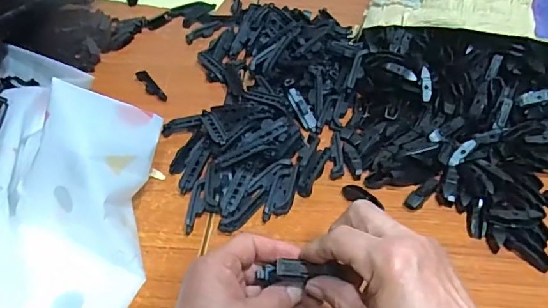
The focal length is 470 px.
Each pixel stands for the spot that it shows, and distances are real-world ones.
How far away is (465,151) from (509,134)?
0.186ft

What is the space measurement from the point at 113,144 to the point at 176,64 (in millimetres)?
314

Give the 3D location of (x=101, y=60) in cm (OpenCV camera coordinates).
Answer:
(-26.7, -14.5, 73.4)

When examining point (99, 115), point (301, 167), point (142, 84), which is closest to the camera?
point (99, 115)

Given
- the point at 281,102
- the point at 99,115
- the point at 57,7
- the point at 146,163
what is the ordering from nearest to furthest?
1. the point at 99,115
2. the point at 146,163
3. the point at 281,102
4. the point at 57,7

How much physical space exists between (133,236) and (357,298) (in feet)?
0.82

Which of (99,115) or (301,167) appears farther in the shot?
(301,167)

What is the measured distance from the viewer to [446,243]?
1.646 ft

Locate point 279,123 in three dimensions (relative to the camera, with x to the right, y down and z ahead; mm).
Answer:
(7, -37, 583)

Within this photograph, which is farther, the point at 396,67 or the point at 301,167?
the point at 396,67

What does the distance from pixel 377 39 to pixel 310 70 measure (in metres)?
0.13

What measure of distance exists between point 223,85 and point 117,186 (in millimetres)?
287

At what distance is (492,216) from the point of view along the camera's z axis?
0.50 meters

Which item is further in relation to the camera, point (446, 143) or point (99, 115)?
point (446, 143)

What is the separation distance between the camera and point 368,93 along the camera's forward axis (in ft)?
2.13

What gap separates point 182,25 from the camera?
811 mm

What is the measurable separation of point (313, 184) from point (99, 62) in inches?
15.91

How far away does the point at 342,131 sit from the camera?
60.5cm

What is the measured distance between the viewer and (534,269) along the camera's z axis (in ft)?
1.56

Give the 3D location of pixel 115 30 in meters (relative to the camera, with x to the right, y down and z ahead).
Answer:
(-0.262, -0.204, 0.781)

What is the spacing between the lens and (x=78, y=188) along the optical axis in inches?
17.40

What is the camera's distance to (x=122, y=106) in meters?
0.46

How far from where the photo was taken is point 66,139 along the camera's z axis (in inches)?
16.78
